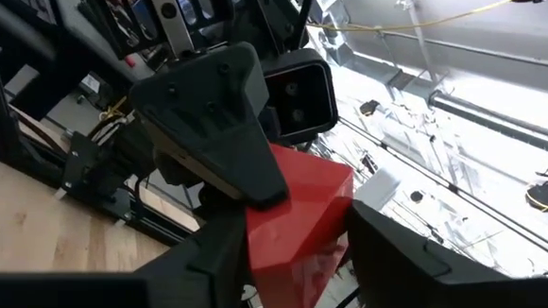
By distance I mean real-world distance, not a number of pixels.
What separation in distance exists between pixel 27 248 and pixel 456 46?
3.792m

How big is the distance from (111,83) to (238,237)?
36.39 inches

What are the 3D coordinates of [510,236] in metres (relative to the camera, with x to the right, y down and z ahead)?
(3.047, 1.066, 3.960)

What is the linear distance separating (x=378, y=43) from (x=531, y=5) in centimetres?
188.3

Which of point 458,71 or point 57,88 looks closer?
point 57,88

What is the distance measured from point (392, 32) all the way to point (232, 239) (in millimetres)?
4247

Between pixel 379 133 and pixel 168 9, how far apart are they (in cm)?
533.4

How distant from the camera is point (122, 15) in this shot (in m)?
0.134

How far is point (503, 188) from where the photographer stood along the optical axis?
383.1 cm

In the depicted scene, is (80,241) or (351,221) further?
(80,241)

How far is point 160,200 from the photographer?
0.735 meters

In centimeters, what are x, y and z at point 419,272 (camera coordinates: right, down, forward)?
(2.9, 2.4, 6.2)

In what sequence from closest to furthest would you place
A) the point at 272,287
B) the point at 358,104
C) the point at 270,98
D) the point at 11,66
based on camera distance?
the point at 272,287 < the point at 270,98 < the point at 11,66 < the point at 358,104

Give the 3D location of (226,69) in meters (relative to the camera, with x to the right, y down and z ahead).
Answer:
(-0.021, -0.037, 0.135)

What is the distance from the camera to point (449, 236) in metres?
4.618

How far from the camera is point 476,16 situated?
2.819 meters

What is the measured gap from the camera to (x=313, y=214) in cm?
9.0

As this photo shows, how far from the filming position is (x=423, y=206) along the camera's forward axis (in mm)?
4753

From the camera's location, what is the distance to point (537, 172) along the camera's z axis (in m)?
3.332

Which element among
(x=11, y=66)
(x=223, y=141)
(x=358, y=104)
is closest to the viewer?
(x=223, y=141)

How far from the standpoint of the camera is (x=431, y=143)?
4.298 metres

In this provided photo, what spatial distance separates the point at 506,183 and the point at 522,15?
6.828 feet

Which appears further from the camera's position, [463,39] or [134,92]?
[463,39]
